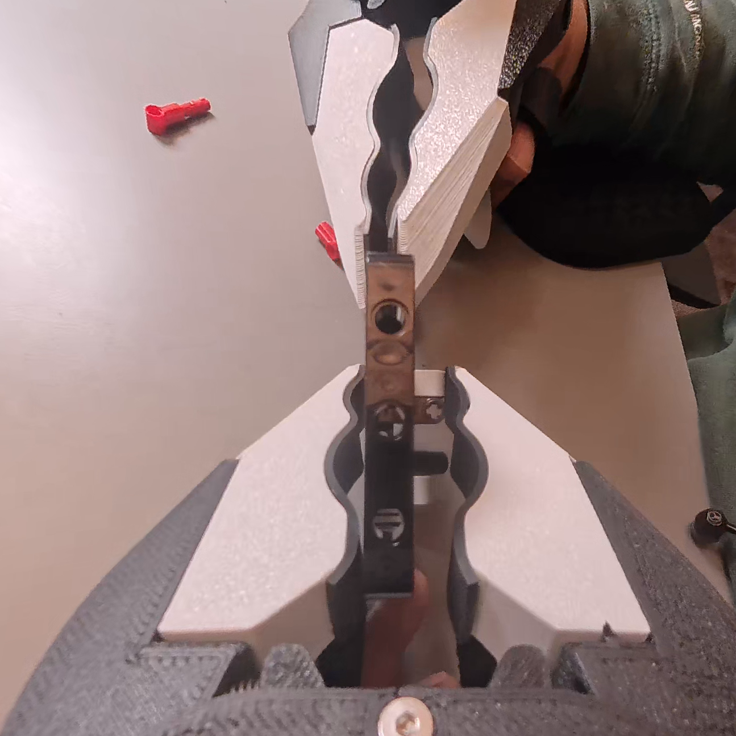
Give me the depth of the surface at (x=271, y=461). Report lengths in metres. The camera is 0.095 metres from the surface at (x=271, y=461).
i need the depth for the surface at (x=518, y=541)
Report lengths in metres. Estimated at 0.072 metres.
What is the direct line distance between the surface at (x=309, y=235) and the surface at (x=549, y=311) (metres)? That's roughly 0.126 metres.
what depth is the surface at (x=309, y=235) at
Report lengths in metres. That's 0.217 metres.
